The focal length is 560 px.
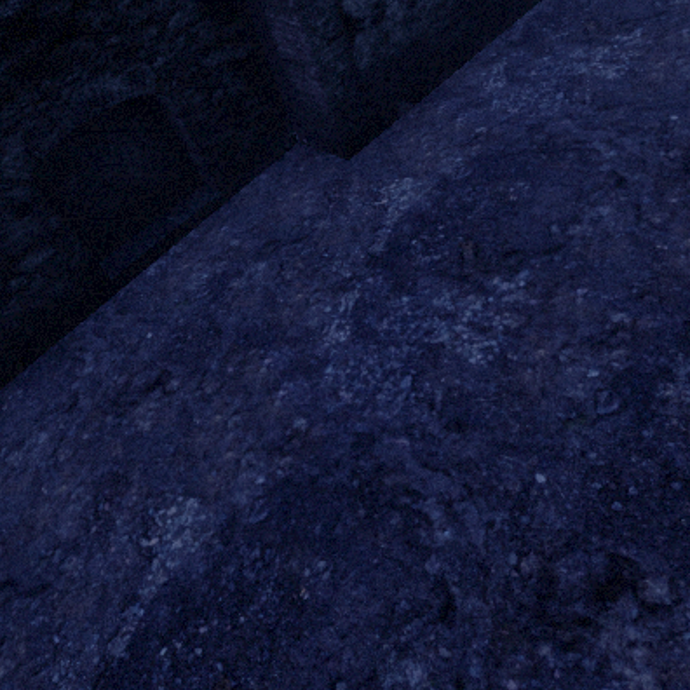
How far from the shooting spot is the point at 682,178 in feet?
13.8

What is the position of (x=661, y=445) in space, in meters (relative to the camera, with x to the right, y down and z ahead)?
(1.66, 0.52, 3.12)

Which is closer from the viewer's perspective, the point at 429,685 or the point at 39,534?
the point at 429,685

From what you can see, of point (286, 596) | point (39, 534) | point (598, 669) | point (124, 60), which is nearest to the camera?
point (598, 669)

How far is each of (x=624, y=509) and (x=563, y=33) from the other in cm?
507

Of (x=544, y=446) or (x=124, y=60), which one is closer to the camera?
(x=544, y=446)

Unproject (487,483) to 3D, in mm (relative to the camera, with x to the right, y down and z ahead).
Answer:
(779, 766, 3243)

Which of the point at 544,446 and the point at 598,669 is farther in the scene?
the point at 544,446

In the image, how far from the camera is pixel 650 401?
3.28 meters

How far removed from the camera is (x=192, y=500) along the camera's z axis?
3.69m

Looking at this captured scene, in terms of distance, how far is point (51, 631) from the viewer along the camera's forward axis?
3405 millimetres

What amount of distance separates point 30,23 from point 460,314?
3.78 metres

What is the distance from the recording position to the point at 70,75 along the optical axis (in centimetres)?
415

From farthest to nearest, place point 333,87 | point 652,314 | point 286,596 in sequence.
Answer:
1. point 333,87
2. point 652,314
3. point 286,596

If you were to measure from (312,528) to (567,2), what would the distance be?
6.28 metres

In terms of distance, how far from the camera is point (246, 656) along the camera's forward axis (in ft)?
9.95

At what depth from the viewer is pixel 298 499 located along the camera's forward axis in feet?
11.5

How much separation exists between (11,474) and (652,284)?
4.84 m

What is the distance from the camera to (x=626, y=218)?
13.5 feet

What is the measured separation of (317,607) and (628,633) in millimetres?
1474

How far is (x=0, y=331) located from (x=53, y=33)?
8.21 feet

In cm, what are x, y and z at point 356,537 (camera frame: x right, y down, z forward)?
(5, 109, 326)

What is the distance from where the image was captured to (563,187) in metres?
4.48
